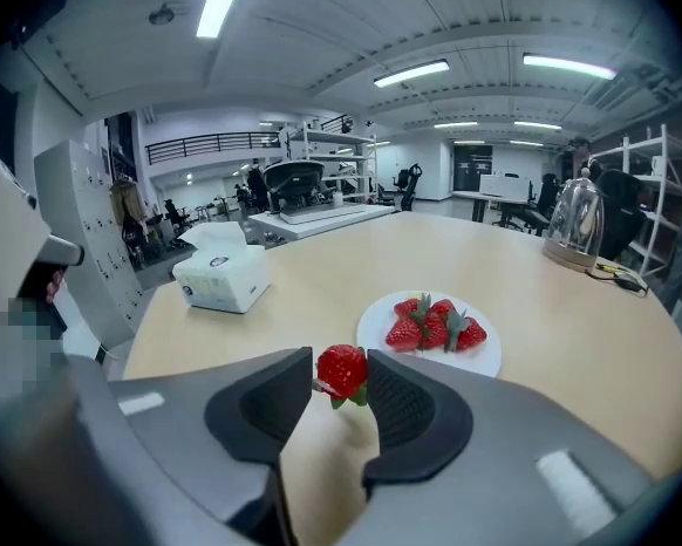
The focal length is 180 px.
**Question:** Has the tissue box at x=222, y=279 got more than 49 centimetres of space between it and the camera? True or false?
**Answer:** false

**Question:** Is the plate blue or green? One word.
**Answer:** White

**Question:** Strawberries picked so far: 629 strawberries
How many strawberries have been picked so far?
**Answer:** So far, 629 strawberries have been picked.

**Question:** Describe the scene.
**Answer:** A gripper holds a strawberry above a light wooden table, near a white plate with more strawberries. A pack of tissues and a clear glass dome also sit on the table. Behind it is a large office or workshop with shelves, chairs, lockers and ceiling lights.

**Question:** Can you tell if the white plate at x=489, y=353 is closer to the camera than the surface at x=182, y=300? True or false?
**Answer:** true

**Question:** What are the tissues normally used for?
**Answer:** Wiping hands, faces or spills

